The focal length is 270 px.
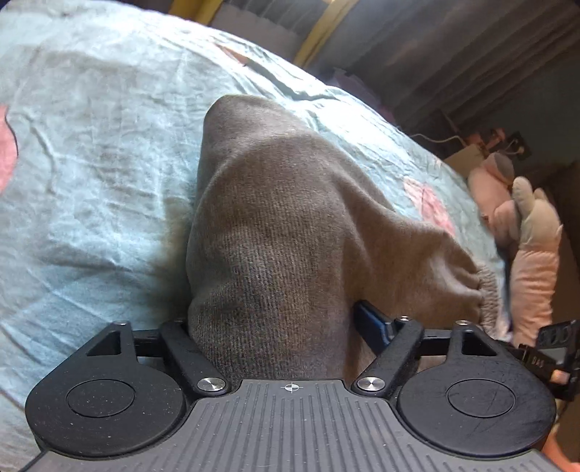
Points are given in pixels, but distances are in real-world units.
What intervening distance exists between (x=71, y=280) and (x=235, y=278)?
8.3 cm

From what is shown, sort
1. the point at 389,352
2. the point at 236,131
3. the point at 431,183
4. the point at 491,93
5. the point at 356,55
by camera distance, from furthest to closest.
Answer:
1. the point at 491,93
2. the point at 356,55
3. the point at 431,183
4. the point at 236,131
5. the point at 389,352

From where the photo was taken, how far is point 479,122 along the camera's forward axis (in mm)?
1224

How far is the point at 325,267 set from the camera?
111mm

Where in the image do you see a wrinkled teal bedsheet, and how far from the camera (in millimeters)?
[90,163], 119 millimeters

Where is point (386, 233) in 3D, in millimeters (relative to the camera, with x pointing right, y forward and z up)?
(55, 149, 4)

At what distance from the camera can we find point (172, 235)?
5.40 inches

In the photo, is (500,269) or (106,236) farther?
(500,269)

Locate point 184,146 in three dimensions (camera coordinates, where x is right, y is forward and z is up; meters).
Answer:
(-0.070, 0.162, 0.062)

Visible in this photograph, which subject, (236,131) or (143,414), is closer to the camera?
(143,414)

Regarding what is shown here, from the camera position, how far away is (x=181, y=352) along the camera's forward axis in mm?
75

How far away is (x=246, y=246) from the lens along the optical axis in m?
0.10

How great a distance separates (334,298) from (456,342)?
0.05 meters

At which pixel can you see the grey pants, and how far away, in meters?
(275, 204), 0.109 meters

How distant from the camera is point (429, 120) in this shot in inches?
49.10

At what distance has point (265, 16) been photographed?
0.77 metres

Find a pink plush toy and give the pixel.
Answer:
[533, 255]

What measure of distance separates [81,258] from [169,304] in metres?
0.05

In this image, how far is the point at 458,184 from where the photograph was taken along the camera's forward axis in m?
0.58

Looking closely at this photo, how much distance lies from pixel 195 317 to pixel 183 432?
5.4 centimetres
